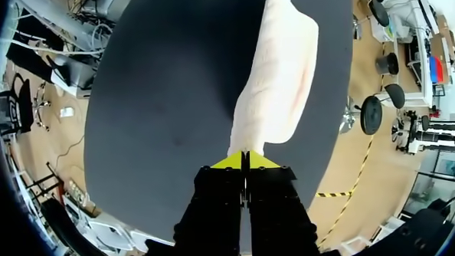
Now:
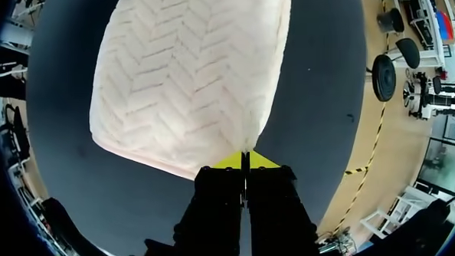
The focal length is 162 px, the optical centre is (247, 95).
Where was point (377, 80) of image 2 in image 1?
[364, 116]
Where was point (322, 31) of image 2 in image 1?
[323, 93]
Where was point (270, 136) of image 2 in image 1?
[293, 141]
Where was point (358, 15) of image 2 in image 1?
[345, 82]
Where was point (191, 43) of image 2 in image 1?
hidden
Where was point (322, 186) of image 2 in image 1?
[314, 174]
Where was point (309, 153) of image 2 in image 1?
[309, 152]
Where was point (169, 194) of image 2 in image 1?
hidden
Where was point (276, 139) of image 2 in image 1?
[295, 142]
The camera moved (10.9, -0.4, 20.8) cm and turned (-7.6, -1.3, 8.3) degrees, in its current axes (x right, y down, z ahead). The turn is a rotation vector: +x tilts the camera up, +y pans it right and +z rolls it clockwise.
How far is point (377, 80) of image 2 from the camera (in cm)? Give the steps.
Match in image 1: (364, 116)
Lens distortion: too large to triangulate
Estimated depth ≈ 74.2 cm
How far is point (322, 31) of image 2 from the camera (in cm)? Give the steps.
Match in image 1: (323, 93)
Lens distortion: too large to triangulate
Estimated depth ≈ 19.0 cm
